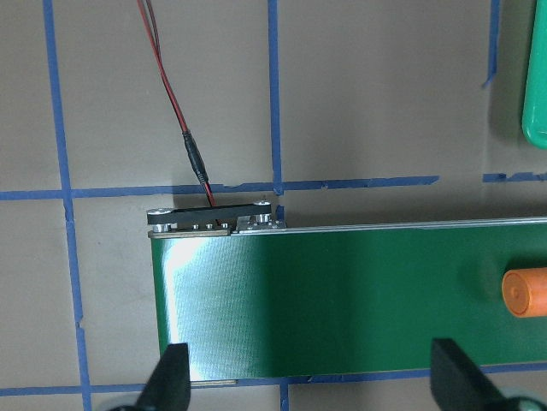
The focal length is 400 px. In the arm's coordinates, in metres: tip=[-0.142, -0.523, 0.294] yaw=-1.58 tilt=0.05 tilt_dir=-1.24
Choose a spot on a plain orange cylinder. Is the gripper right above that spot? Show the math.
Plain orange cylinder: pixel (523, 286)
Spot straight below the gripper: (278, 243)
Error right in the picture ~ 0.234 m
Error up in the picture ~ -0.045 m
Picture right, in the arm's axes = (cos(yaw), sin(yaw)) = (cos(-1.58), sin(-1.58)) = (-0.009, -1.000)
Picture up, in the arm's axes = (-sin(yaw), cos(yaw)) = (1.000, -0.009)
Move = error right * picture right + error up * picture up = 0.234 * (-0.009, -1.000) + (-0.045) * (1.000, -0.009) = (-0.047, -0.234) m
Target = tip + move = (-0.142, -0.523) + (-0.047, -0.234) = (-0.189, -0.757) m
Distance to move = sqrt((-0.047)**2 + (-0.234)**2) = 0.239 m
Lined up (within 0.02 m)? 0.239 >= 0.02, so no
